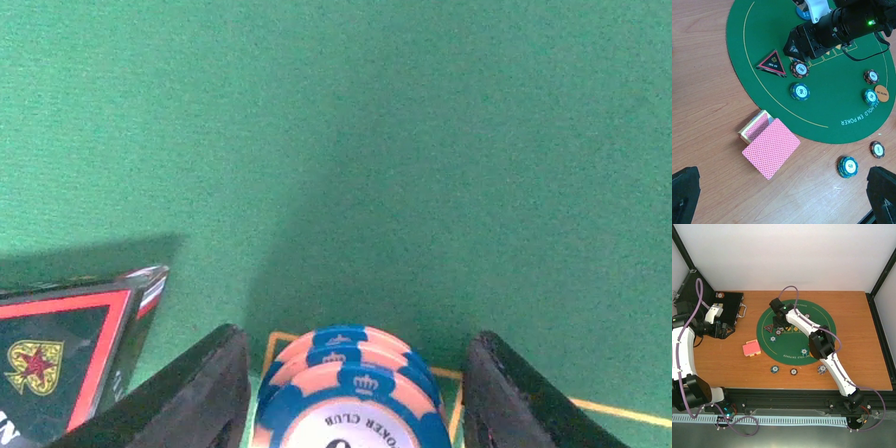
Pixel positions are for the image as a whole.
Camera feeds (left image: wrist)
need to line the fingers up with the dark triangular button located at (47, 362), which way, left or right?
Left
